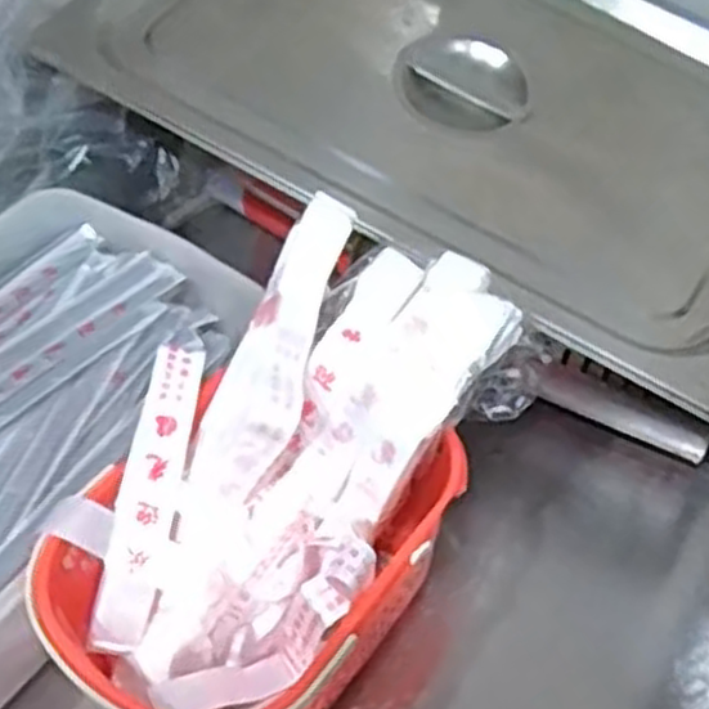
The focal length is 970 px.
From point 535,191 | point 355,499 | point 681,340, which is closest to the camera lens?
point 355,499

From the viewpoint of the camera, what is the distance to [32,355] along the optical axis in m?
0.62

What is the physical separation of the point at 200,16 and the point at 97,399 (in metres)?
0.30

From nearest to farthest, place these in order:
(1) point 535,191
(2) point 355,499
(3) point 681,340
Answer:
(2) point 355,499 < (3) point 681,340 < (1) point 535,191

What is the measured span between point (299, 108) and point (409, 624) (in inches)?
14.06

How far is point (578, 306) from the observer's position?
2.004ft

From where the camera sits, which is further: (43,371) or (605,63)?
(605,63)

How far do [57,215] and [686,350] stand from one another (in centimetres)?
43.8

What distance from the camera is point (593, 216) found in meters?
0.66

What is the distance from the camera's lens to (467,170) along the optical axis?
66.7 cm

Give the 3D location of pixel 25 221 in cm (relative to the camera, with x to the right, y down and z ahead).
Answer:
(-23.2, -9.3, 68.9)

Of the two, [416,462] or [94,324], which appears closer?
[416,462]

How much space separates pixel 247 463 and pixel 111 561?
0.286 ft

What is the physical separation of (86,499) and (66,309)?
0.619 ft

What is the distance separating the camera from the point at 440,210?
63.6 cm

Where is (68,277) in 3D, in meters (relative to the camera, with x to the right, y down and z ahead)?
(-0.199, -0.053, 0.679)

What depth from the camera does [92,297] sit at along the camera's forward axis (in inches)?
26.03

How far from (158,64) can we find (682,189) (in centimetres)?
37.5

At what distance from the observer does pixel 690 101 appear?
700mm

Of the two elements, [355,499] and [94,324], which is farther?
[94,324]

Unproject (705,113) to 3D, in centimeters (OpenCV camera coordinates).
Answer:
(25.1, -17.2, 69.8)

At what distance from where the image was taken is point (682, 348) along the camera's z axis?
0.59m

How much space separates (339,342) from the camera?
536mm
